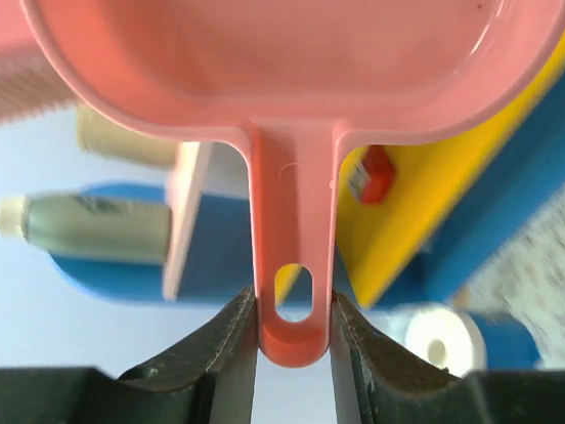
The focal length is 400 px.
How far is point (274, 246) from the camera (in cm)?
12.7
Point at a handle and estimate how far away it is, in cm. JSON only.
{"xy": [293, 166], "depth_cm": 11.9}
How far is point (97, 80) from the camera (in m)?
0.112
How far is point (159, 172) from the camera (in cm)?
60.7
